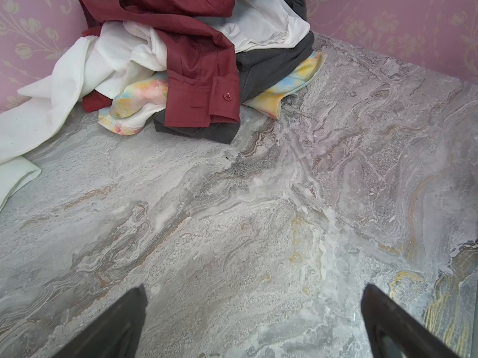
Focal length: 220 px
* **the dark grey garment seen at (263, 66) camera range (centimeters):** 35.6
* **the cloth seen at (263, 25) camera range (centimeters):** 39.0
* **Up/down (gripper camera) from the gripper axis to the cloth seen at (263, 25):** up
* **the dark grey garment seen at (263, 66) alignment move from the gripper's centerline (centimeters):** 2.1 to the right, 6.8 up
* **left/right shift for the cloth seen at (263, 25) (centimeters):** 2.3 to the right
